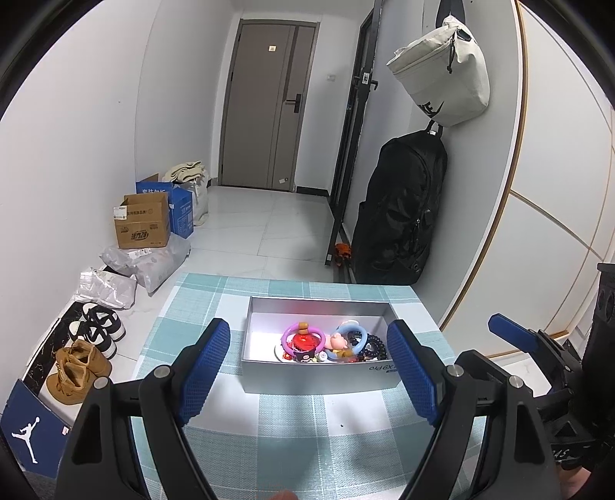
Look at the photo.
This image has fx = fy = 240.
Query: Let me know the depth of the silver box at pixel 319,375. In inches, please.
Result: Maybe 8.3in.
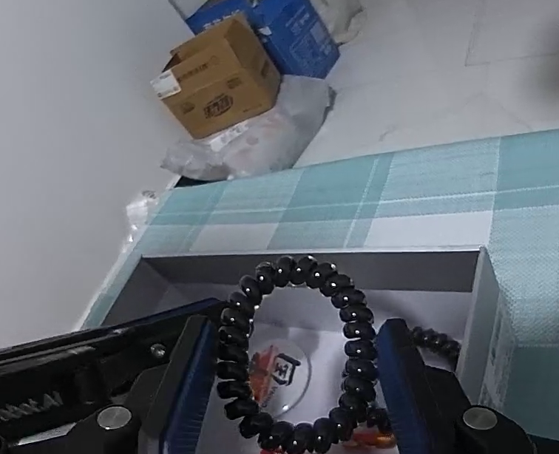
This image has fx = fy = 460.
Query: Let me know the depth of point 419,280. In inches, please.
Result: Maybe 6.0in.
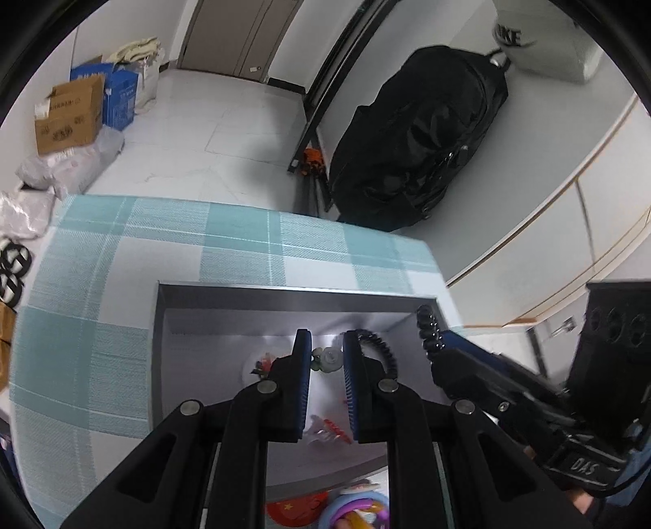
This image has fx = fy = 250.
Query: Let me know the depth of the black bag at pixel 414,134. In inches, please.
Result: Maybe 13.3in.
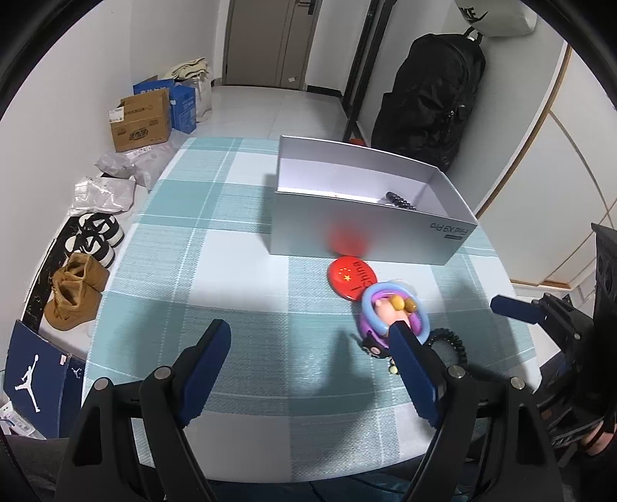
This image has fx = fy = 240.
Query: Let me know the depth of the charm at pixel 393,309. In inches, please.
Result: Maybe 6.1in.
